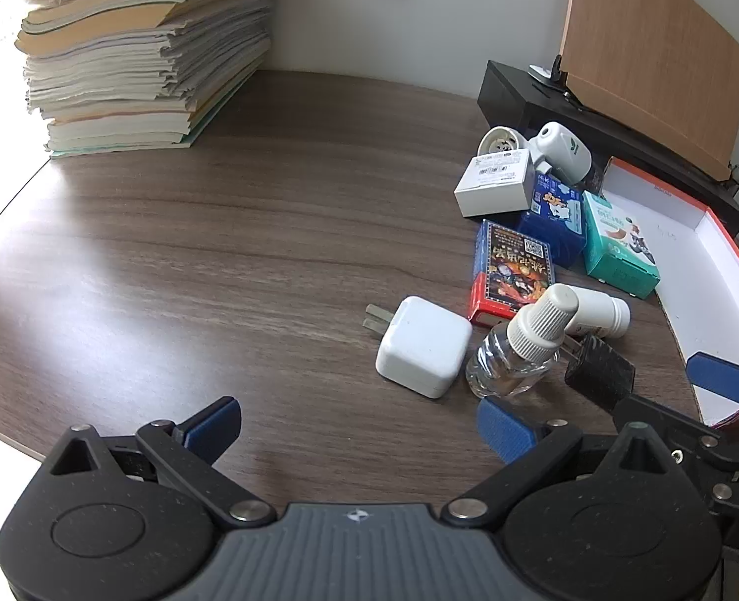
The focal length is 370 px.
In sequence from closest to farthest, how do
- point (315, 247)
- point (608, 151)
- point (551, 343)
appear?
1. point (551, 343)
2. point (315, 247)
3. point (608, 151)

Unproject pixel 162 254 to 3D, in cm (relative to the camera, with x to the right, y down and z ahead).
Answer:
(-14.6, -3.4, 23.1)

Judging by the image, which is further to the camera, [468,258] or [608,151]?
[608,151]

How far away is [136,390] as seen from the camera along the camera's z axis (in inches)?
6.62

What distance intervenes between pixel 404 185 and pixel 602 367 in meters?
0.219

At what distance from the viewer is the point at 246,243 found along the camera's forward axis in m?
0.247

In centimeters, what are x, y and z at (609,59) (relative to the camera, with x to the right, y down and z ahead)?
(32.0, -32.3, 33.4)

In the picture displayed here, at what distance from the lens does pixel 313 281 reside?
23.2cm

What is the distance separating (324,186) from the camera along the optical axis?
30.1 cm

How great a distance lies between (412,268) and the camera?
252mm

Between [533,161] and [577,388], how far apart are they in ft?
0.728

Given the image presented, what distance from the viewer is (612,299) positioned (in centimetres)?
22.4

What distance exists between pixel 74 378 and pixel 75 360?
0.041 ft

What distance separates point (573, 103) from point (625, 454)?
1.524 feet

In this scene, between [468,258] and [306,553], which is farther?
[468,258]

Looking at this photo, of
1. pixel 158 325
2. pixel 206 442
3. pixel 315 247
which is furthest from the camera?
pixel 315 247

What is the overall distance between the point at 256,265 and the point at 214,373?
3.18 inches

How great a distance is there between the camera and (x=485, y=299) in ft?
0.719

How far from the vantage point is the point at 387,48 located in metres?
0.482

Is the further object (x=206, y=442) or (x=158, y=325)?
(x=158, y=325)

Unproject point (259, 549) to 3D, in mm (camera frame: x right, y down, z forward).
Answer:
(-18, 40, 48)

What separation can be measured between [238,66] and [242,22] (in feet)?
0.210

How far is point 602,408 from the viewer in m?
0.200
